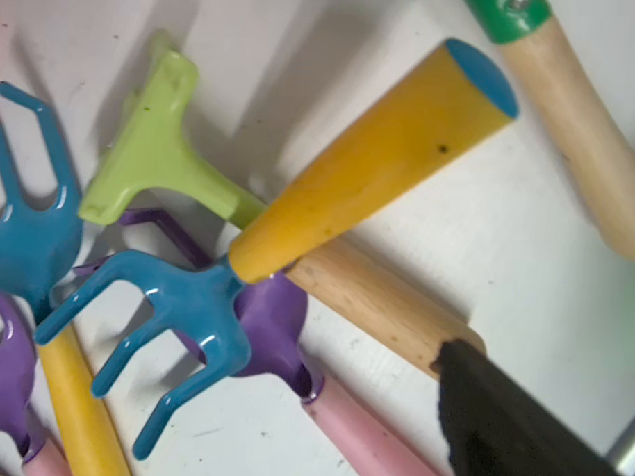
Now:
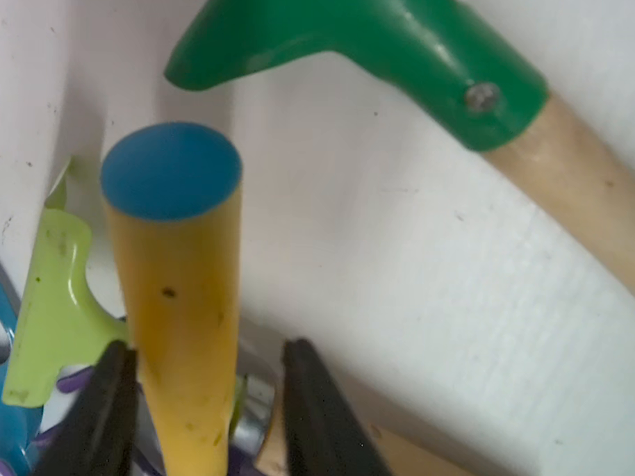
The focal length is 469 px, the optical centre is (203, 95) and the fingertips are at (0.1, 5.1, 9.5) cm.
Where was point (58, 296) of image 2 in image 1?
[160, 124]
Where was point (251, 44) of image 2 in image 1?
out of view
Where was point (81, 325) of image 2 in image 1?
[172, 154]
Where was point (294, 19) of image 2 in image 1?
out of view
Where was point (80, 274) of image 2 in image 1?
[182, 111]
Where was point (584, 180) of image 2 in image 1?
[560, 68]
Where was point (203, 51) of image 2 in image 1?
out of view
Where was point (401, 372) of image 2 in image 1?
[392, 228]
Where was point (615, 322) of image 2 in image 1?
[543, 195]
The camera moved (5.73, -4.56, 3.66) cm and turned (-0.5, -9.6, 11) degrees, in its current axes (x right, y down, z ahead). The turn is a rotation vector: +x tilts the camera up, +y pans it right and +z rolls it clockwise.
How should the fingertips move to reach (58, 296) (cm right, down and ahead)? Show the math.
In image 1: (160, 124)
Lens distortion: small
With the camera's turn undone = (160, 124) rotated by (0.5, 9.6, -11) degrees = (244, 120)
Disparity in x = 244 - 58 = 186 px
Pixels from centre = 244 - 203 = 41 px
Depth = (focal length * move right - pixels from centre * move ahead) / disparity = (469 * 5.73 - 41 * 3.66) / 186 = (2687.37 - 150.06) / 186 = 2537.31 / 186 = 13.6 cm
Right of the camera ~ -4.2 cm
Down from the camera ~ 5.5 cm
Offset = (right, down, depth) - fingertips = (-4.2, 5.5, 13.6) - (0.1, 5.1, 9.5) = (-4.3, 0.4, 4.1) cm
Would the fingertips close on that exact spot? no
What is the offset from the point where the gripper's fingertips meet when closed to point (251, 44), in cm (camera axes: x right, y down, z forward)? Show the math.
In image 1: out of view, so can't triangulate
Depth ~ 9.3 cm
Right of the camera = (x - centre x) * depth / focal length = (251 - 203) * 9.3 / 469 = 1.0 cm
Down from the camera = (y - centre y) * depth / focal length = (44 - 95) * 9.3 / 469 = -1.0 cm
Offset = (right, down, depth) - fingertips = (1.0, -1.0, 9.3) - (0.1, 5.1, 9.5) = (0.9, -6.1, -0.2) cm
Would the fingertips close on that exact spot? no
